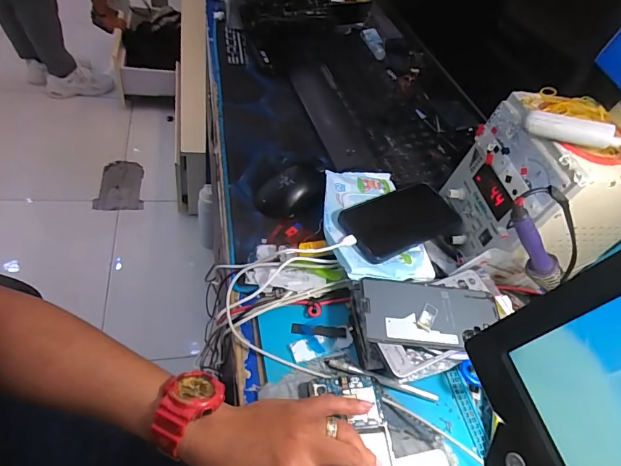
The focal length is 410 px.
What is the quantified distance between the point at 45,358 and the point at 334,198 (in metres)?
0.354

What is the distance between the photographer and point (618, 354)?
0.152 meters

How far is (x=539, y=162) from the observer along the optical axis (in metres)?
0.421

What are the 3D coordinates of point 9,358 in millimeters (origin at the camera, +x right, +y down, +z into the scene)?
(-265, 111, 359)

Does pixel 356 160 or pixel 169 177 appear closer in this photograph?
pixel 356 160

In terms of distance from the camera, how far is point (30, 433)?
499 mm

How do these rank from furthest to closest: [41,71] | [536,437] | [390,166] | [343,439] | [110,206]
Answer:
1. [41,71]
2. [110,206]
3. [390,166]
4. [343,439]
5. [536,437]

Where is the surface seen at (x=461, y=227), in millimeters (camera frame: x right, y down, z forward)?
(200, -7, 540)

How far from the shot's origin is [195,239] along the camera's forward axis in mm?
1516

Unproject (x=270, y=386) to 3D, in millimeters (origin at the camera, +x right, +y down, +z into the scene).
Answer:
(-40, 155, 410)

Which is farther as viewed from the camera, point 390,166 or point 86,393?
point 390,166

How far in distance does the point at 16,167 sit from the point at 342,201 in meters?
1.775

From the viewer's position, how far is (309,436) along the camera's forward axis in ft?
1.101

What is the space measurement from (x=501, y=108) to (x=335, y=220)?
0.231 m

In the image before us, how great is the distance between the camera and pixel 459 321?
17.35 inches

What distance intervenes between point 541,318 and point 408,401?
11.22 inches

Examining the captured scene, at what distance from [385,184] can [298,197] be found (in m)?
0.124

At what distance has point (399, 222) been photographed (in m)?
0.525

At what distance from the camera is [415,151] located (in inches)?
25.67

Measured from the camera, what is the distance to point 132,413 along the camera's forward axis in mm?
354

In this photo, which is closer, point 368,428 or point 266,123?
point 368,428

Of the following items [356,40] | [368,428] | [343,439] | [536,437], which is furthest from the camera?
[356,40]

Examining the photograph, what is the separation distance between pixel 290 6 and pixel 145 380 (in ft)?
2.289
